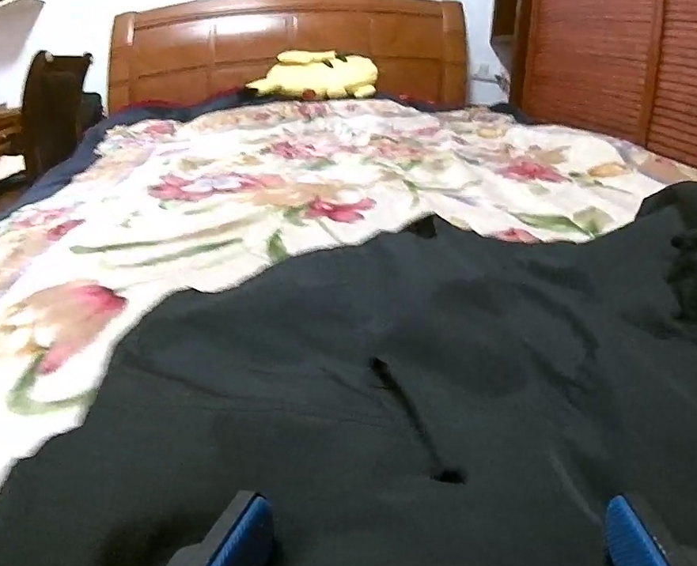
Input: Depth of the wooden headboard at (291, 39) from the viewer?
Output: Roughly 167 centimeters
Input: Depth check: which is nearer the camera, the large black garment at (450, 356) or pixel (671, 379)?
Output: Pixel (671, 379)
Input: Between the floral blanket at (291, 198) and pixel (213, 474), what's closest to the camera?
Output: Pixel (213, 474)
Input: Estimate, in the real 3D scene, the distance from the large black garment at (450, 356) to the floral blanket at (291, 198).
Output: Roughly 46 centimeters
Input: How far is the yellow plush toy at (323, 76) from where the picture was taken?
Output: Roughly 159 centimeters
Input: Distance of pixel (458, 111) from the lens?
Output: Roughly 159 centimeters
